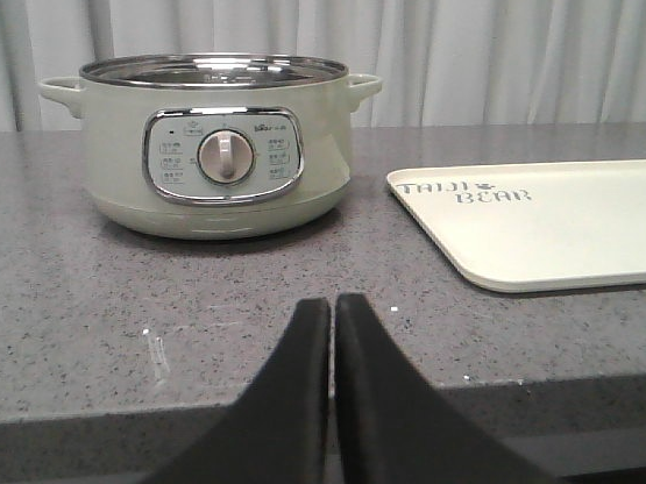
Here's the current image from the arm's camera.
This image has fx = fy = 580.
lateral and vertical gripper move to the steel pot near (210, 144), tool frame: 8.1 cm to the left and 5.2 cm down
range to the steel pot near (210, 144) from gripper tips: 31.7 cm
